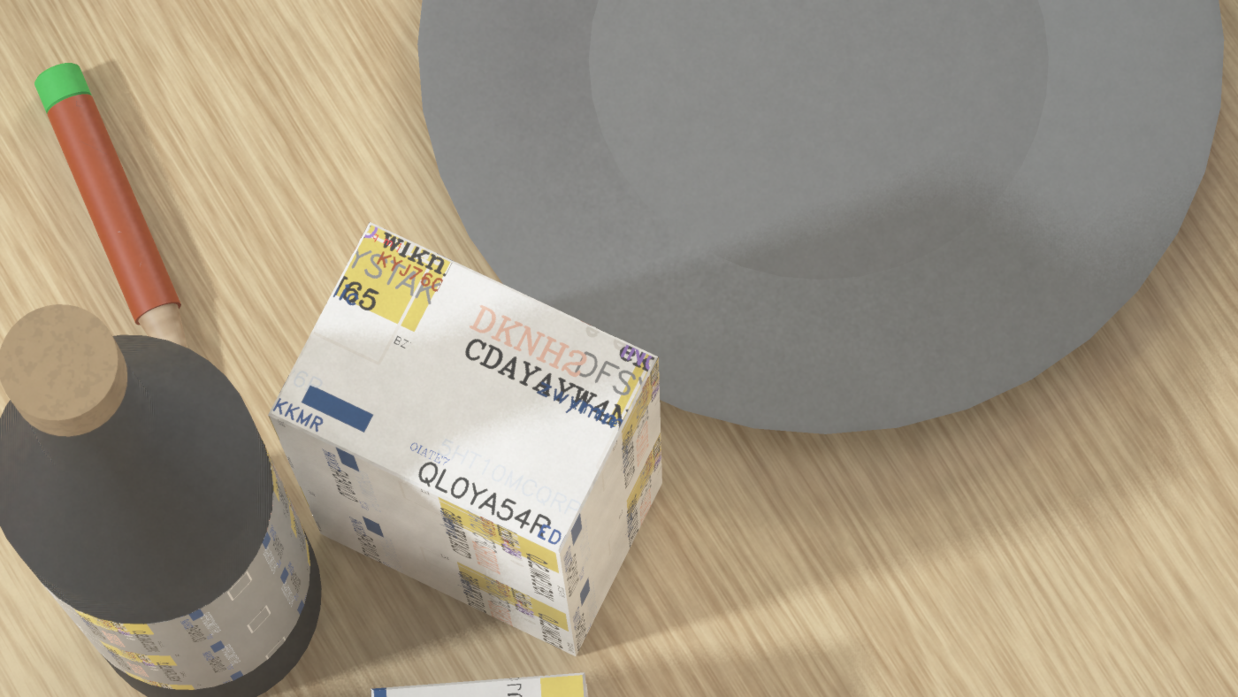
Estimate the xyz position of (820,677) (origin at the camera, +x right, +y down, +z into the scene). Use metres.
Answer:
(0.065, 0.107, 1.232)

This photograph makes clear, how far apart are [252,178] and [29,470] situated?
0.891 ft

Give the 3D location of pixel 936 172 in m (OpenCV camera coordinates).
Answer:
(0.106, -0.059, 1.271)

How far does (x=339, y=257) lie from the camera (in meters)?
1.271

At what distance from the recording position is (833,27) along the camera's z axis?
1.284 meters

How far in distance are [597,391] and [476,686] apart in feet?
0.383

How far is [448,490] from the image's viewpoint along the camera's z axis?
1.081 m

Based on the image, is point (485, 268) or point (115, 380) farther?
point (485, 268)

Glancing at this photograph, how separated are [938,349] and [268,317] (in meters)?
0.222

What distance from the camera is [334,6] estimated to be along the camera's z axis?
1.294 metres

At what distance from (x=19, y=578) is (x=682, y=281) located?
238 millimetres

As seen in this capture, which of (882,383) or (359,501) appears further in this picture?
(882,383)

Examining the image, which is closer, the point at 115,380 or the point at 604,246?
the point at 115,380

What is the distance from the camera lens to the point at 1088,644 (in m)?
1.233

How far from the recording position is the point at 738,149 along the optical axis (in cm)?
127.4

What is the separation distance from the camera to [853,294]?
4.129ft

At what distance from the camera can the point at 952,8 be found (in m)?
1.285
